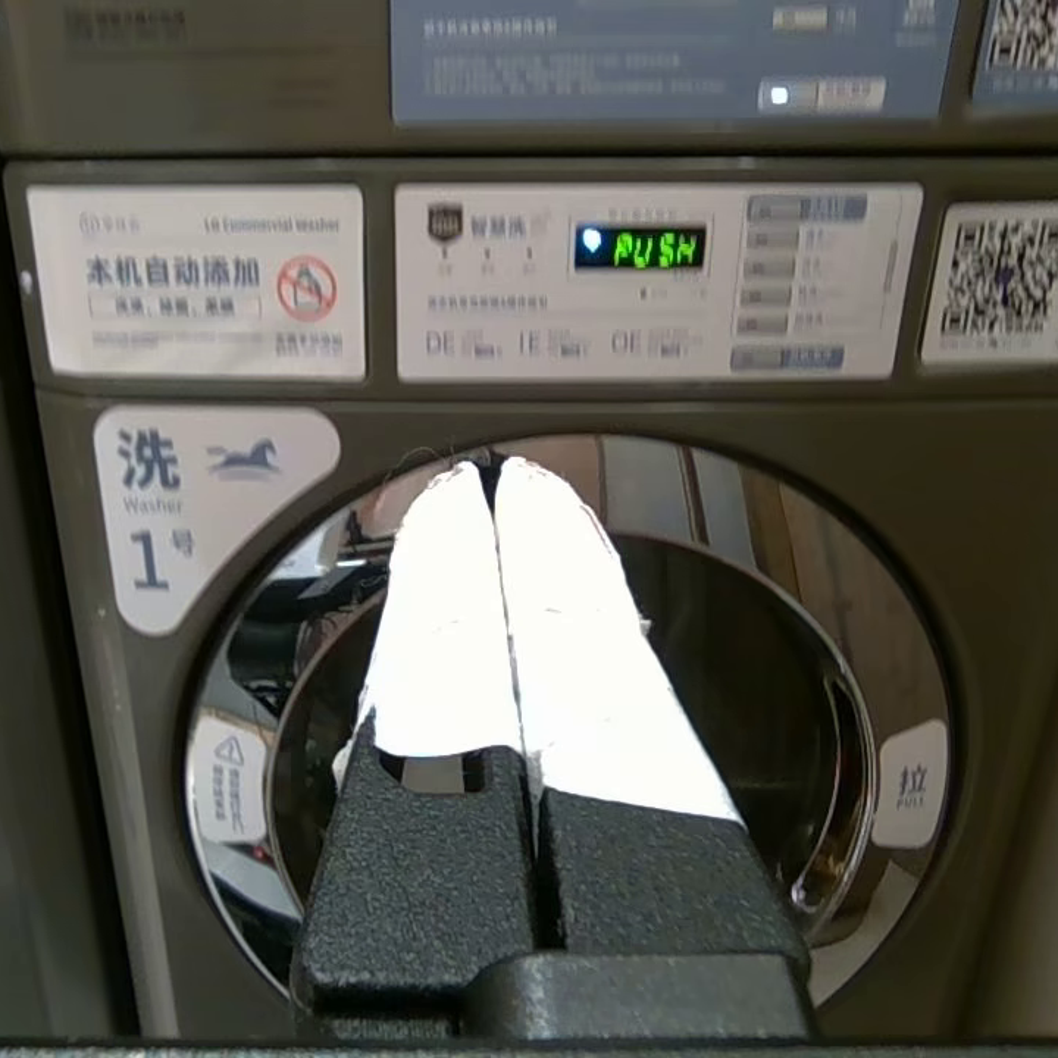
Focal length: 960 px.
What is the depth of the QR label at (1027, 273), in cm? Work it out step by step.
Real size ≈ 8.9 cm
Opposite edges: (1027, 203), (1027, 362)
Size in the image = 362 − 203 = 159 px
Distance = focal length × real size / size in the image = 960 × 8.9 / 159 = 53.7 cm
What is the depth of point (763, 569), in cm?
60.4
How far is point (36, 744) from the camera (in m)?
0.705
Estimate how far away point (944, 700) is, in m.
0.644
